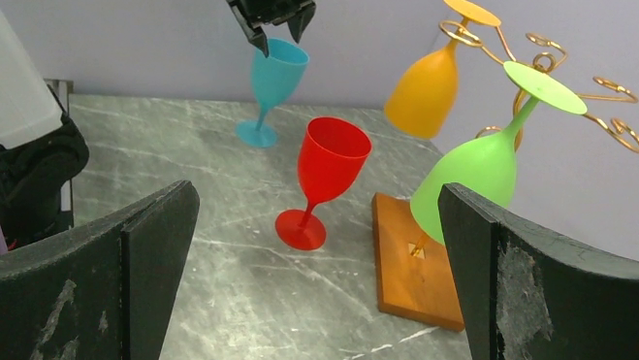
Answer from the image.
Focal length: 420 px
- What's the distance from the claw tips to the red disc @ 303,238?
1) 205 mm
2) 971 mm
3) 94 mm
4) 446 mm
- 4) 446 mm
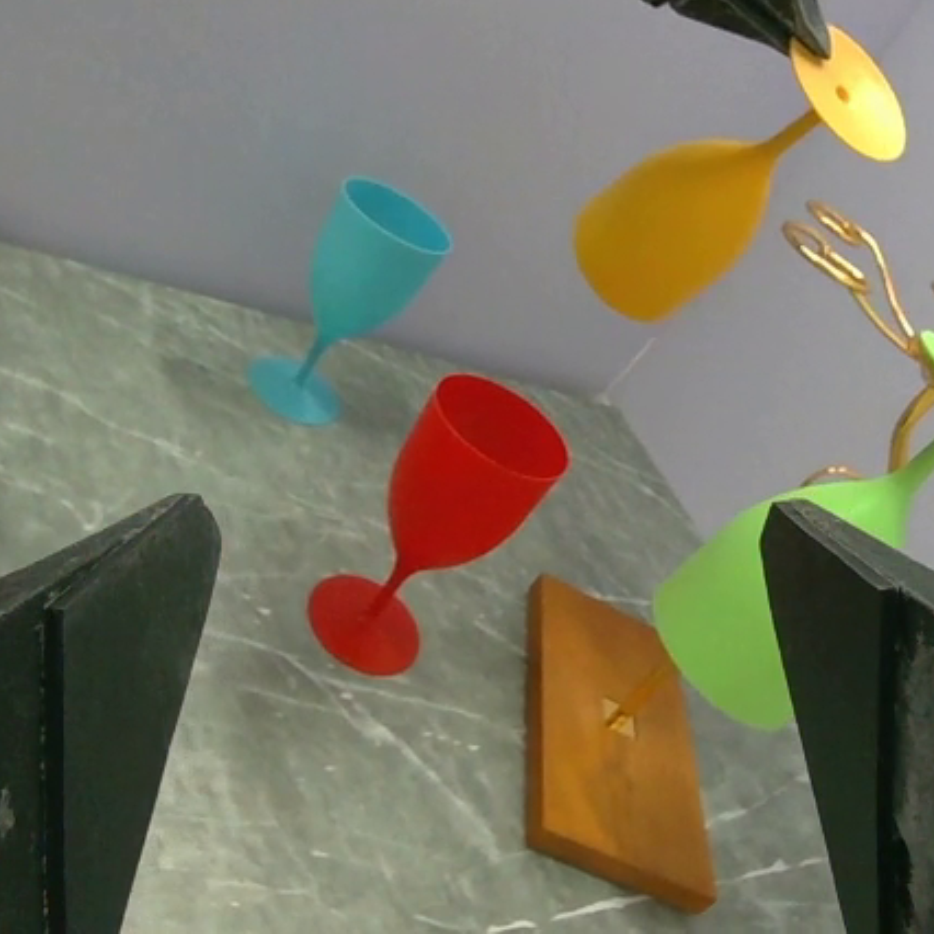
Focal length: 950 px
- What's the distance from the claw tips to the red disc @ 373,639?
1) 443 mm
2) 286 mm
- 1) 443 mm
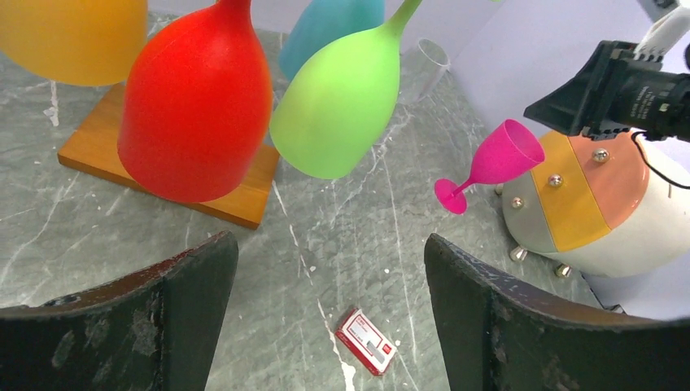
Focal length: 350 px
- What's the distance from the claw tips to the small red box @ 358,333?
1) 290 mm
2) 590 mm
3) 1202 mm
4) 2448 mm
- 1) 290 mm
